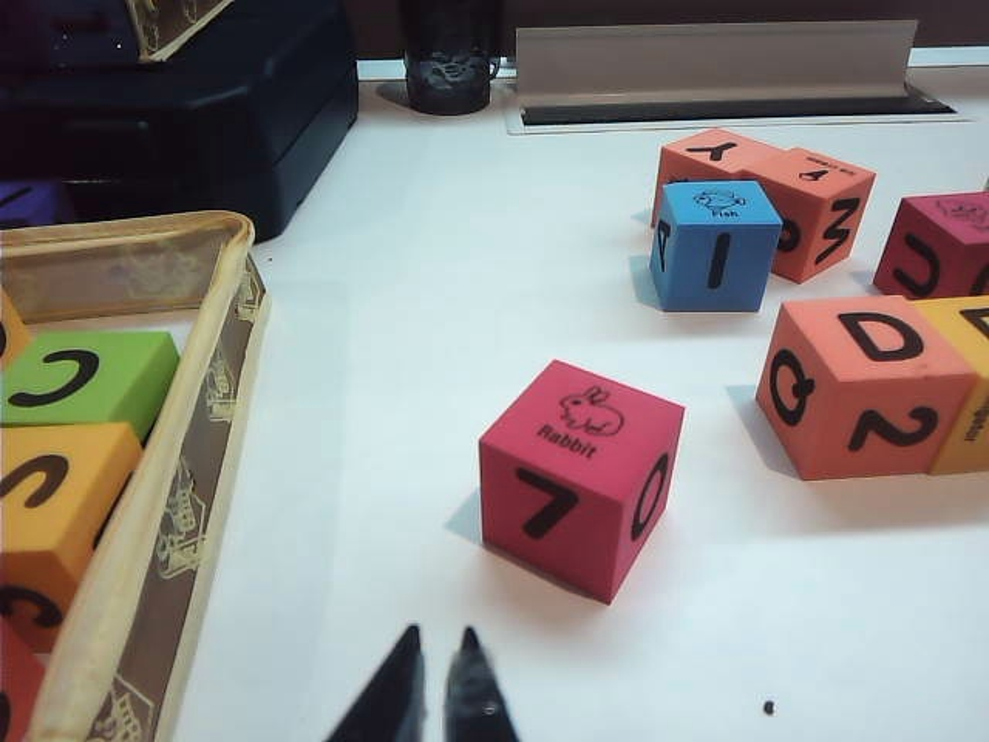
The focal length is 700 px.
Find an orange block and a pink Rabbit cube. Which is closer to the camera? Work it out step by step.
Orange block: at (858, 388), depth ≈ 24.6 cm
Pink Rabbit cube: at (583, 478), depth ≈ 20.9 cm
Compare the depths: 20.9 < 24.6
Closer to the camera: pink Rabbit cube
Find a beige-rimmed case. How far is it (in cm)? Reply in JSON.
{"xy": [156, 512], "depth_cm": 20.4}
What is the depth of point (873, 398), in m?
0.249
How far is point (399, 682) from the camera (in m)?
0.083
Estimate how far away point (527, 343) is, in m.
0.348
